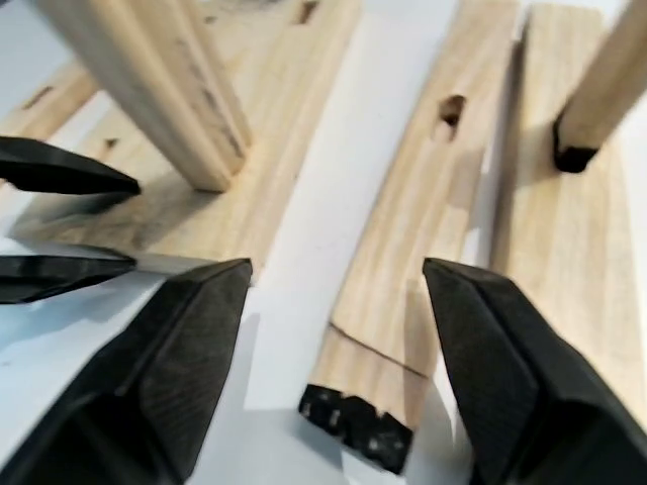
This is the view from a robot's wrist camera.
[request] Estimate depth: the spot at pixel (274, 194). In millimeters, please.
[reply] Roughly 143 millimeters.
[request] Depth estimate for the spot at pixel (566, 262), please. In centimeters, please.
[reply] Roughly 10.5 centimeters.
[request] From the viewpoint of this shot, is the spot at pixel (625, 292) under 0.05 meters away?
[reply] No.
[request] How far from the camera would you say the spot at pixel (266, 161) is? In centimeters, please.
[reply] Roughly 14.4 centimeters.
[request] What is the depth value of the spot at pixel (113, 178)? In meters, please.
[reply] Roughly 0.144 meters.
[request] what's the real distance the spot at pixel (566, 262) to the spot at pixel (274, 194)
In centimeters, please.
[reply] Roughly 11.7 centimeters.
